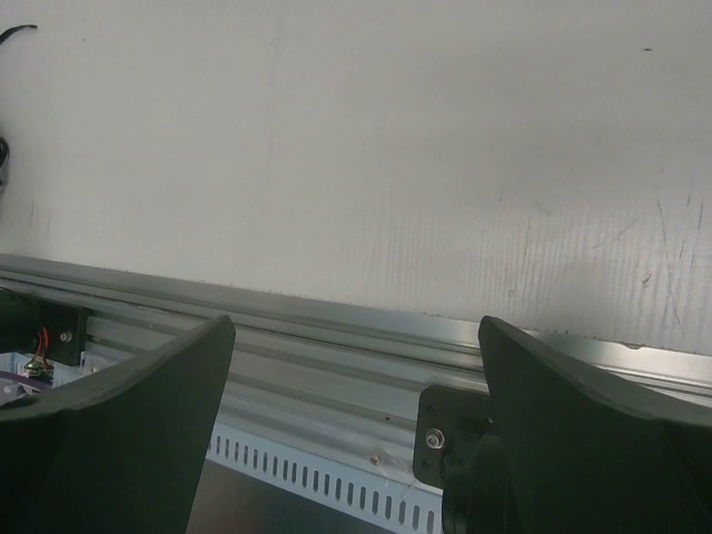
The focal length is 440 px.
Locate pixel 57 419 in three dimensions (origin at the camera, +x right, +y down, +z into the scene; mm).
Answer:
(-44, 22, 64)

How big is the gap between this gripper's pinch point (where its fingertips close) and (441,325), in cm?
18.0

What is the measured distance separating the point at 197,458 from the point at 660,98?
30.8cm

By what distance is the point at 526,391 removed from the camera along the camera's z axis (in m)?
0.107

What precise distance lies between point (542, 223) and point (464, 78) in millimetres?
119

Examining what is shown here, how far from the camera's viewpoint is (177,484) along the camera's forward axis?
0.342ft

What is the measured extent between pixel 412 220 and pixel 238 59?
23.8cm

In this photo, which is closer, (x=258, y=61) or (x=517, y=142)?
(x=517, y=142)

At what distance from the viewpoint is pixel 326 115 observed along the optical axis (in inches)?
14.27

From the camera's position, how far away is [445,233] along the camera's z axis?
31.6 cm

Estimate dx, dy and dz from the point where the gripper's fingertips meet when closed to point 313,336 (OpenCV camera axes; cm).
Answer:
(-3.6, 3.6, 21.7)

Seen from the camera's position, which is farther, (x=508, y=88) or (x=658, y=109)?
(x=508, y=88)

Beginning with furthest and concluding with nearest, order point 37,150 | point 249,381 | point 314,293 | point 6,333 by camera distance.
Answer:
1. point 37,150
2. point 6,333
3. point 249,381
4. point 314,293

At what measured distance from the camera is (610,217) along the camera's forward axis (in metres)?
0.269

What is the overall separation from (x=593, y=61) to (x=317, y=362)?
11.52 inches

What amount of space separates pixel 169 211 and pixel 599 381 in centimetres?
44.1

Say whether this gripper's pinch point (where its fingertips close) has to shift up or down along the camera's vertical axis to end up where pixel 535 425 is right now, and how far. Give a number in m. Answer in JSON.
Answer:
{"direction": "down", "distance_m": 0.019}

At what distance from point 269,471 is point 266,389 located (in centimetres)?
7.1

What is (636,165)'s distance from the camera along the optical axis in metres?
0.263

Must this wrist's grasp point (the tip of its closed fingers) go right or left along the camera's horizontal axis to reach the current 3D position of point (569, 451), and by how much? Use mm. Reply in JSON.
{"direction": "right", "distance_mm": 44}

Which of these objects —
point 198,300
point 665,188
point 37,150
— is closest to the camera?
point 665,188

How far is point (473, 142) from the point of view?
0.308 m

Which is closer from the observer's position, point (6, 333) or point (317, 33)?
point (317, 33)

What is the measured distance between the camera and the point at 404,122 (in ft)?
1.088

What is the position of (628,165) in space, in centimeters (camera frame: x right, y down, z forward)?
(16.7, -6.6, 26.5)

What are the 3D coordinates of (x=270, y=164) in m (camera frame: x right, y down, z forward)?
(-0.077, -0.098, 0.388)

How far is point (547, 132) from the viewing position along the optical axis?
11.25 inches
